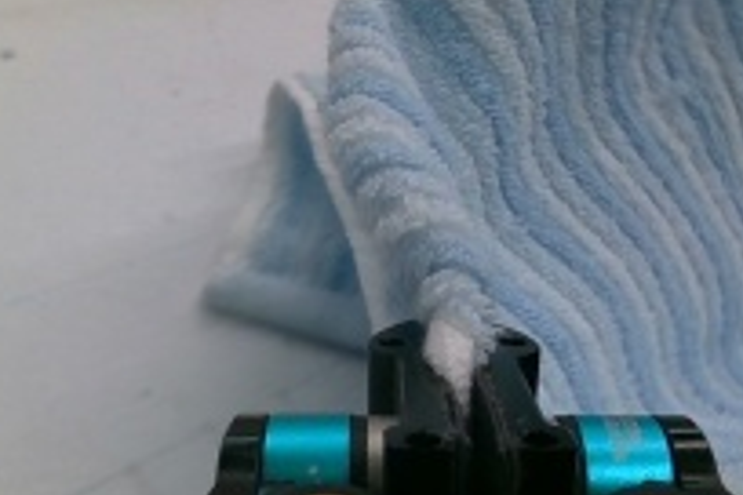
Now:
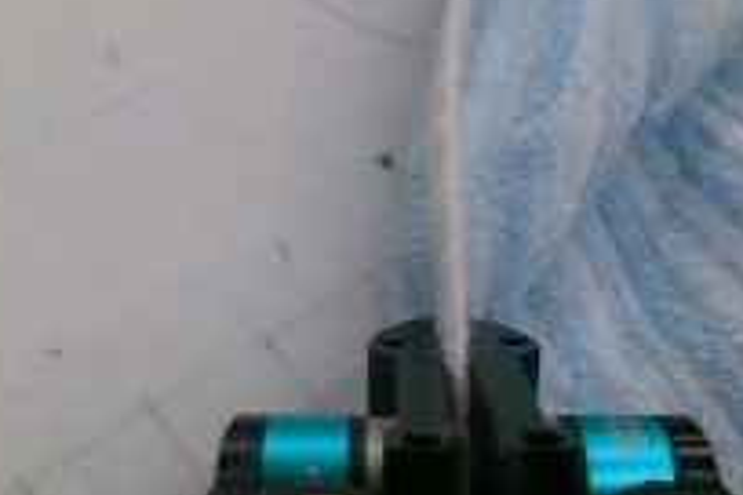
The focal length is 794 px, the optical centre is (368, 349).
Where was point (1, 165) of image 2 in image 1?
[103, 280]
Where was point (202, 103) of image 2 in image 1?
[235, 251]
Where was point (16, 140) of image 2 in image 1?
[112, 265]
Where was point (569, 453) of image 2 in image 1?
on the gripper
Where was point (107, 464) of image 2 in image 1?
[186, 459]
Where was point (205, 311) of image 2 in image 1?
[244, 374]
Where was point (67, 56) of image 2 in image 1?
[142, 216]
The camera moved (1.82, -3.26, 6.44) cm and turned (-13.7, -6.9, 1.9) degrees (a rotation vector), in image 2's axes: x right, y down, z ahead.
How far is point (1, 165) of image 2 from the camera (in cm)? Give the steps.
In image 1: (103, 280)
Lens distortion: small
Corrected for the turn = (103, 280) rotated by (13.7, 6.9, -1.9) degrees = (190, 94)
Disparity in x = 190 - 1 = 189 px
Pixels from centre = 190 - 368 = -178 px
Depth = (focal length * move right - pixels from centre * move ahead) / disparity = (794 * 1.82 - (-178) * 6.44) / 189 = (1445.08 - (-1146.32)) / 189 = 2591.4 / 189 = 13.7 cm
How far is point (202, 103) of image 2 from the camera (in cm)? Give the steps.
In image 1: (235, 251)
Lens distortion: small
Corrected for the turn = (235, 251) rotated by (13.7, 6.9, -1.9) degrees = (321, 54)
Disparity in x = 321 - 202 = 119 px
Pixels from centre = 321 - 368 = -47 px
Depth = (focal length * move right - pixels from centre * move ahead) / disparity = (794 * 1.82 - (-47) * 6.44) / 119 = (1445.08 - (-302.68)) / 119 = 1747.76 / 119 = 14.7 cm
